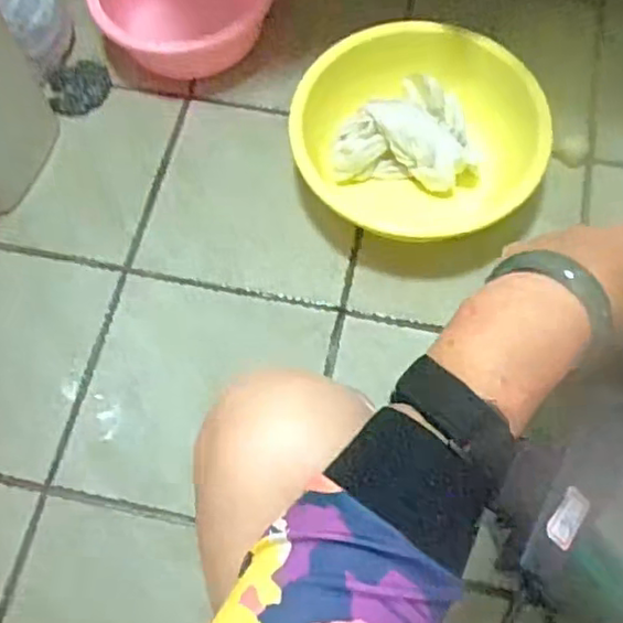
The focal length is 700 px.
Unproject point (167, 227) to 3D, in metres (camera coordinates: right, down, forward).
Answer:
(-0.202, -0.117, 0.983)

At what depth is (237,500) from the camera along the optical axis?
13.55 inches

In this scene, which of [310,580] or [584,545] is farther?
[584,545]

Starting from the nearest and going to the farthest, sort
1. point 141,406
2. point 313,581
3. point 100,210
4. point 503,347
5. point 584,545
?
point 313,581 → point 503,347 → point 584,545 → point 141,406 → point 100,210

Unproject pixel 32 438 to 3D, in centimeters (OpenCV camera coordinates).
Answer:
(-37.5, 17.0, 94.5)

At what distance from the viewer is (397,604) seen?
0.28 m

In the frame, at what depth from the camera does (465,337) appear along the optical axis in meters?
0.32

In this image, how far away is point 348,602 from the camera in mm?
268

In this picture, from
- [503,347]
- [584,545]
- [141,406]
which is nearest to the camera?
[503,347]

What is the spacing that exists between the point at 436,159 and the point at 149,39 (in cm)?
45.4

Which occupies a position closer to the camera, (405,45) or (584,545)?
(584,545)

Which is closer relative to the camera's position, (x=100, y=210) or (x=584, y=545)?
(x=584, y=545)

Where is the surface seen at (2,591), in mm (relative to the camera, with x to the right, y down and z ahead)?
(-352, 319, 802)

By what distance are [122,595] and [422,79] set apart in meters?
0.77

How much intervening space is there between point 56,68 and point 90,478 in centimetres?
61.7

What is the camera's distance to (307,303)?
0.92m

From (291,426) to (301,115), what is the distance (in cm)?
66.0

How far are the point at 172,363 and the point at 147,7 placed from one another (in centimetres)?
52.7

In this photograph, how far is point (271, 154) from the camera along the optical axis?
994mm

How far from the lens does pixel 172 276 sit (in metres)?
0.94

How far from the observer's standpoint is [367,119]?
938 mm

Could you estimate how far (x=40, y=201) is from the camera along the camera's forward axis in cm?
102.5

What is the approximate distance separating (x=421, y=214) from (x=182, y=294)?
347mm
